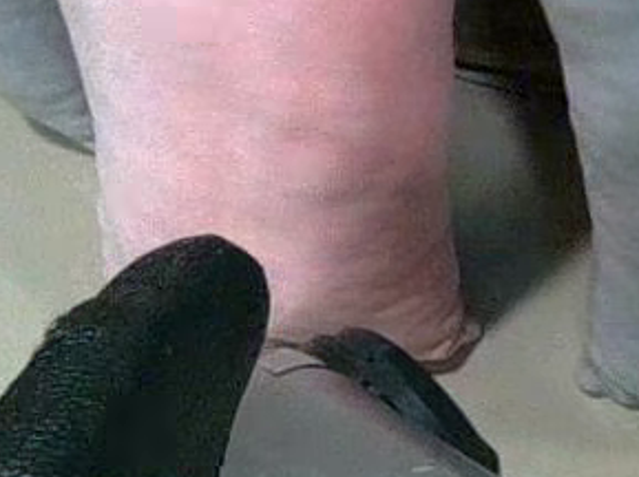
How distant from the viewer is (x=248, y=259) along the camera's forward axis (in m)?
0.104

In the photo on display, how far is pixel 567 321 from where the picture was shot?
1.936ft

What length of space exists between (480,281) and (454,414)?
364 millimetres

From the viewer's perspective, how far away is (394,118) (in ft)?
1.450

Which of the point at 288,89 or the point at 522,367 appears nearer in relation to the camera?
the point at 288,89

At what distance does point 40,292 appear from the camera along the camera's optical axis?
710 millimetres

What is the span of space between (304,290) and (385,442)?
311 mm

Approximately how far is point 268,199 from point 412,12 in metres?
0.127

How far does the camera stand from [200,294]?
0.289 feet

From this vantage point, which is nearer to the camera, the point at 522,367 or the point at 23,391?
the point at 23,391

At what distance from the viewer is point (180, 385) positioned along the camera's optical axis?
0.080m

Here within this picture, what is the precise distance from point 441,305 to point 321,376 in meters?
0.307

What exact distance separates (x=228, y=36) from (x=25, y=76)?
0.330 meters

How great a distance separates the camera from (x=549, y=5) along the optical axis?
1.322 feet

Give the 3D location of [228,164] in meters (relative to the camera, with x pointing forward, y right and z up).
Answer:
(0.479, -0.045, 0.039)

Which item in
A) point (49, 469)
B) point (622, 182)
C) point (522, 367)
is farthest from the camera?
point (522, 367)

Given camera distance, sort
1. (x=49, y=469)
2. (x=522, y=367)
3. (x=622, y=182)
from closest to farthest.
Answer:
1. (x=49, y=469)
2. (x=622, y=182)
3. (x=522, y=367)

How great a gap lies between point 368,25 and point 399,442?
0.812 feet

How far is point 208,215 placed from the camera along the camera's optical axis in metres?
0.514

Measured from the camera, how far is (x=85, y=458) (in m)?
0.067

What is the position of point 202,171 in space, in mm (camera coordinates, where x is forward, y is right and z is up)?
(494, -61, 36)

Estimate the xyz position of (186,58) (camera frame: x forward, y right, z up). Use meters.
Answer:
(0.454, -0.063, 0.088)
